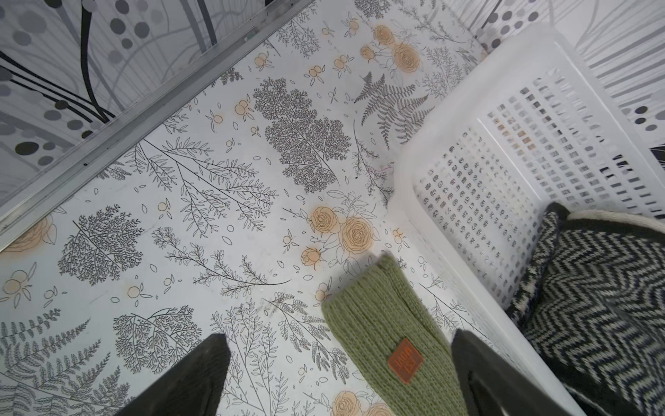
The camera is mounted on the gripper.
**what's the x/y/z offset of the square brown tag from the fingertips in cm? camera axes: x right, y down, z forward**
[7.3, 10.1, 15.3]

